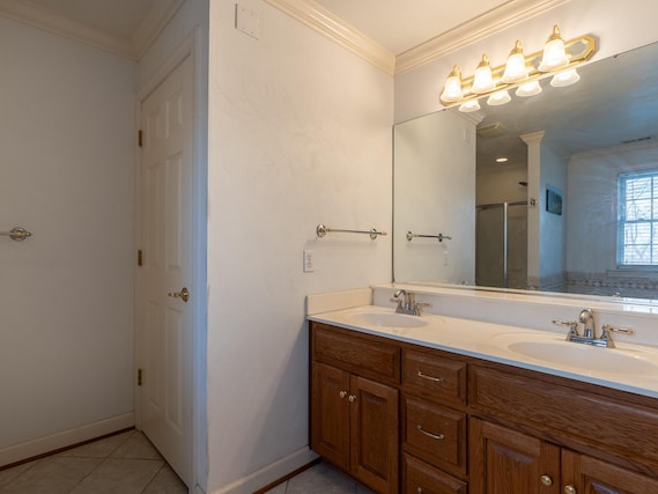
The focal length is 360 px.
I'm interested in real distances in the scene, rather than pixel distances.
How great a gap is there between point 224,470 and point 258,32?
1.93m

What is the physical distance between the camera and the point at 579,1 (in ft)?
5.27

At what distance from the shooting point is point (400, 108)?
2.30 m

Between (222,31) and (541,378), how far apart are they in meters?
1.73

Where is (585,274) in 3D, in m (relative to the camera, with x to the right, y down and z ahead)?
(1.15, 0.12, 1.62)

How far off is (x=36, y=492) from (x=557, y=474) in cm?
211

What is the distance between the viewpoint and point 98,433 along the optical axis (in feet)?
6.73

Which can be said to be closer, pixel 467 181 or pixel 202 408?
pixel 202 408

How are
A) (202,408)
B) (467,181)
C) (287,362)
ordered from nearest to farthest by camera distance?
(202,408) → (287,362) → (467,181)

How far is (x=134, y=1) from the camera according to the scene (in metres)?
1.76

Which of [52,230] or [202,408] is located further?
[52,230]

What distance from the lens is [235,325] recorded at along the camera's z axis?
155 centimetres

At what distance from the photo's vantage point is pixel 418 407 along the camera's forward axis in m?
1.37

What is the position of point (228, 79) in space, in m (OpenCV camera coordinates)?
(-0.43, -0.72, 1.51)

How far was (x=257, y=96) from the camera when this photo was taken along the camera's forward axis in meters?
1.61

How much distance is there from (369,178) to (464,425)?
1400 millimetres

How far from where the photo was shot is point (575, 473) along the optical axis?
100 cm

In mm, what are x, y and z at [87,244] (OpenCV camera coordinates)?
(-1406, -14, 2043)

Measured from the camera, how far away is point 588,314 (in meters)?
1.36

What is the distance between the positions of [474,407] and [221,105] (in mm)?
1505

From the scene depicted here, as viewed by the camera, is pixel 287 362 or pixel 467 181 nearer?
pixel 287 362

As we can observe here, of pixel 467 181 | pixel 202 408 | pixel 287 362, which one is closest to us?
pixel 202 408

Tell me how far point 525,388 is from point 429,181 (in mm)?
1427
